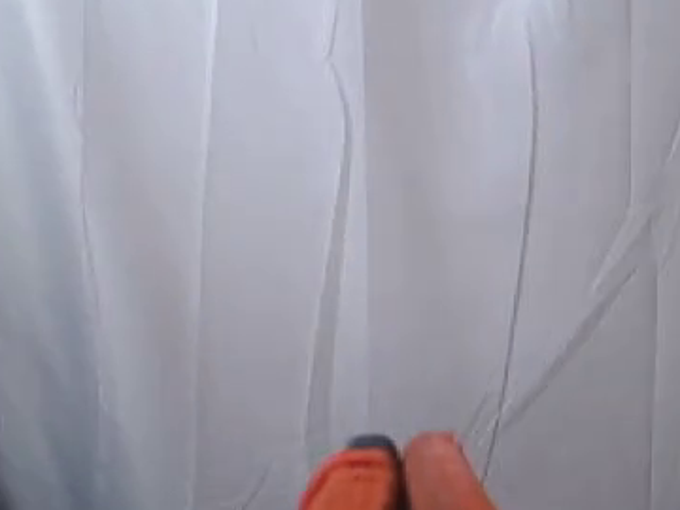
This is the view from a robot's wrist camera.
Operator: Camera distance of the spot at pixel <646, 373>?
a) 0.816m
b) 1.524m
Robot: a
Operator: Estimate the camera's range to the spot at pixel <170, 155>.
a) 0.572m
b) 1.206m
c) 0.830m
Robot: c
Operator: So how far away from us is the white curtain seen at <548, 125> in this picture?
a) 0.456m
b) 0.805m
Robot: b
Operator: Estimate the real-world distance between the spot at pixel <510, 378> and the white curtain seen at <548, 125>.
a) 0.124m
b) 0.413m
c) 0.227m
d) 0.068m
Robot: c
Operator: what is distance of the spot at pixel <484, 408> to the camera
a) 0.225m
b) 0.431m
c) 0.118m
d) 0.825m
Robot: d
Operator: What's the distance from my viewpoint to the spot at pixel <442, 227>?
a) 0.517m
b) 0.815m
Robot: b
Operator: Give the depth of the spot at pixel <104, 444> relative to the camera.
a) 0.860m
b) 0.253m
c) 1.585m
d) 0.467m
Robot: a
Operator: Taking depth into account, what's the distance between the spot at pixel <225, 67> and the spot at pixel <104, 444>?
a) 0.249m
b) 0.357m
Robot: b
